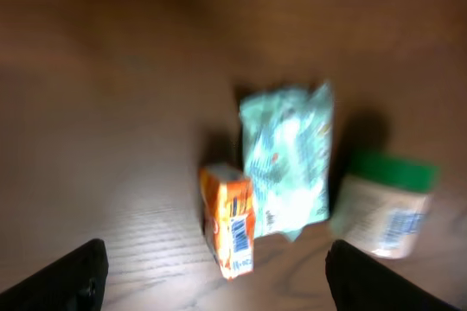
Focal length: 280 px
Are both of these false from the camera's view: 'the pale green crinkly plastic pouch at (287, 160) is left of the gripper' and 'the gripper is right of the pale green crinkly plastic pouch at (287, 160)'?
yes

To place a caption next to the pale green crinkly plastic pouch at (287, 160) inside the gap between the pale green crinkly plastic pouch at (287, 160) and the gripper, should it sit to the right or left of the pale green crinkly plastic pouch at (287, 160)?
left

